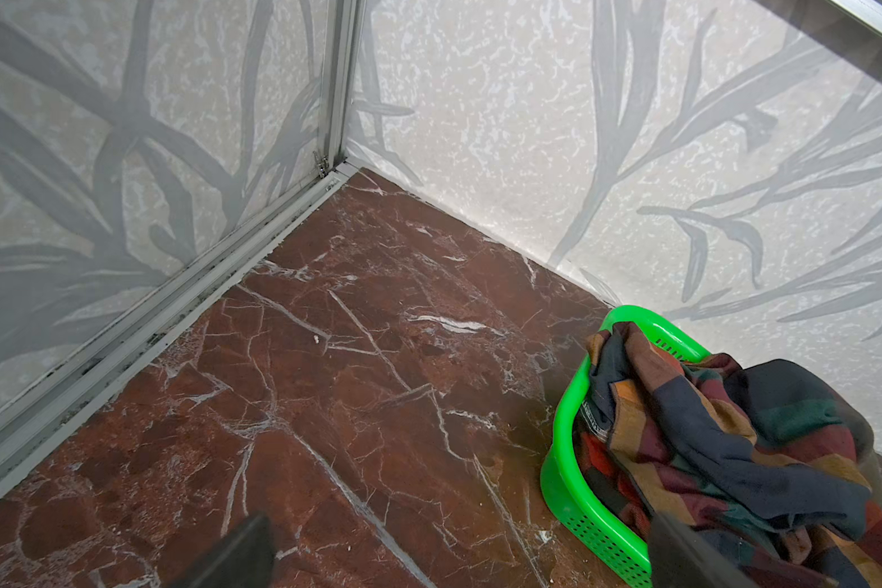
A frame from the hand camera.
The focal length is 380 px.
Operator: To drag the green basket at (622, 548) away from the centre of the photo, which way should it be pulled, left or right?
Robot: Right.
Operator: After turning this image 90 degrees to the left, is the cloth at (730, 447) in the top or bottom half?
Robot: Top.
